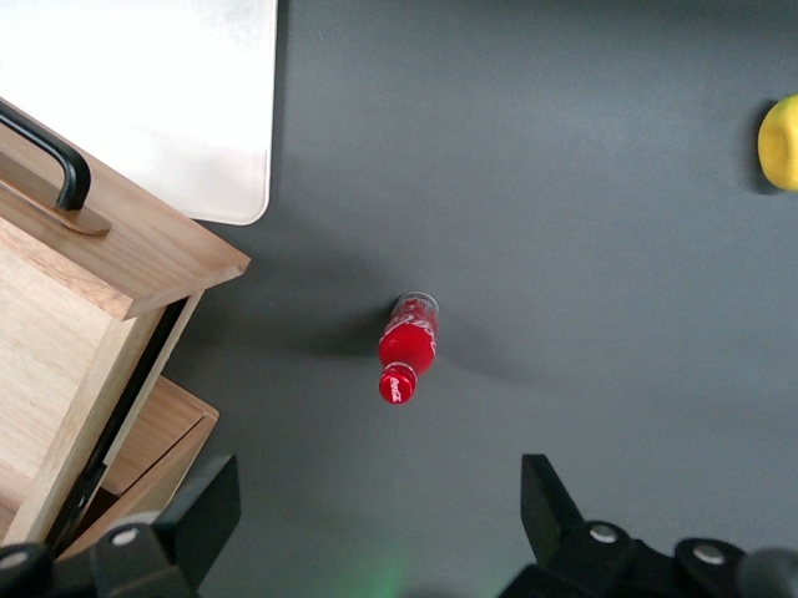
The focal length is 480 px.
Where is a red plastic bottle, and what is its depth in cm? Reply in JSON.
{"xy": [408, 339], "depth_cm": 42.6}
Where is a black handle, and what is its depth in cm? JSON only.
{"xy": [76, 186], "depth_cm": 27.3}
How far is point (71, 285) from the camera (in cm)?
24.6
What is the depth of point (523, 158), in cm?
49.3
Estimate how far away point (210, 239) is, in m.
0.37
